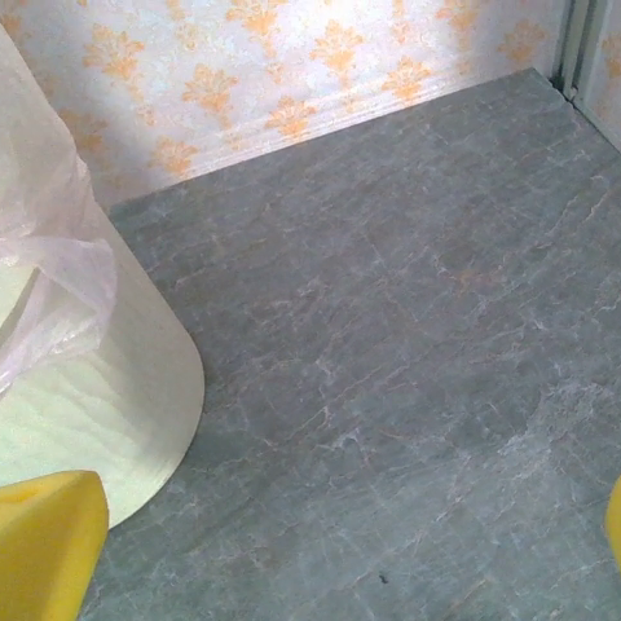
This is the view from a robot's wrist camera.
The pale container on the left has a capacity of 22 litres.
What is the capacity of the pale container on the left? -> The pale container on the left has a capacity of 22 litres.
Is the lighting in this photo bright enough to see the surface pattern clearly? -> Yes, it's bright enough
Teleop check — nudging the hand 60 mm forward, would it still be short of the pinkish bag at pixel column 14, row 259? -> yep
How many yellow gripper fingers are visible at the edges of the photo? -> Two
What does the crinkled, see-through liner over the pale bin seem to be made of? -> Thin plastic
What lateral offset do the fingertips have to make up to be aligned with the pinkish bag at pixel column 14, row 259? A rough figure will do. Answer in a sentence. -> Taken left-right from the claw, the pinkish bag at pixel column 14, row 259 is located 149 mm to the left.
